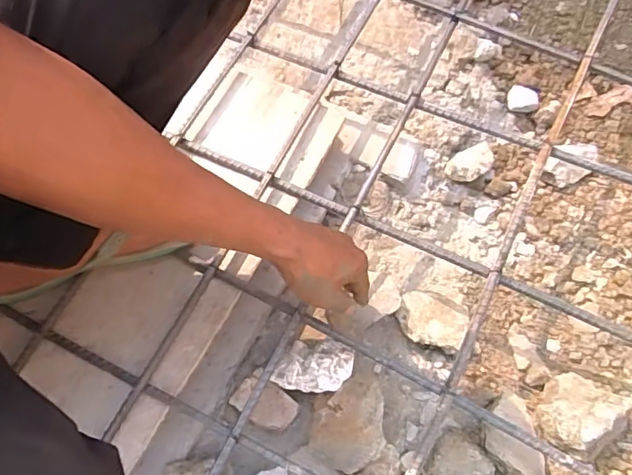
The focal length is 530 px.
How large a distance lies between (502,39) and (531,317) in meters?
0.44

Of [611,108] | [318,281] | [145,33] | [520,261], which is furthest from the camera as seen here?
[611,108]

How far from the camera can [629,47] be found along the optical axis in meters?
0.79

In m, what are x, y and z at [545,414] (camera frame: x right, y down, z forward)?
(0.254, 0.196, 0.581)

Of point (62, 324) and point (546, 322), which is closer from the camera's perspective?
point (62, 324)

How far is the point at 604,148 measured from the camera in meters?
0.78

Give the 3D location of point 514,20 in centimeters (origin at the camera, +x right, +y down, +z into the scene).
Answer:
(32.3, -35.3, 85.3)

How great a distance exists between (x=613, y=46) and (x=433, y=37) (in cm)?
27.1

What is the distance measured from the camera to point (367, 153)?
2.382 feet

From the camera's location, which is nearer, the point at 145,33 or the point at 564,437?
the point at 145,33

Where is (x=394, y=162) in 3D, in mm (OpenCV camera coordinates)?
(108, -103, 718)

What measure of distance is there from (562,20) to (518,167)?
267 millimetres

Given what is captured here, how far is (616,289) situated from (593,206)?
12.8 cm

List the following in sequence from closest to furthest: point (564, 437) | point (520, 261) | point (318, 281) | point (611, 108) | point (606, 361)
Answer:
point (318, 281)
point (564, 437)
point (606, 361)
point (520, 261)
point (611, 108)

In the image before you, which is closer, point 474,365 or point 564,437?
point 564,437

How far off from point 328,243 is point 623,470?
0.42 meters

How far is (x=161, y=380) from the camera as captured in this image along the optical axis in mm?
550

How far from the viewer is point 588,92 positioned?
79.5 cm

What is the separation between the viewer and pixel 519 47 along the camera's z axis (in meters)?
0.83

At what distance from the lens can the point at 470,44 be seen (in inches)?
32.69

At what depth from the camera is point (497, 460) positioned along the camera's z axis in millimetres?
556

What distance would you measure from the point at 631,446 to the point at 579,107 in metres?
0.49

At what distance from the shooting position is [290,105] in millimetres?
687
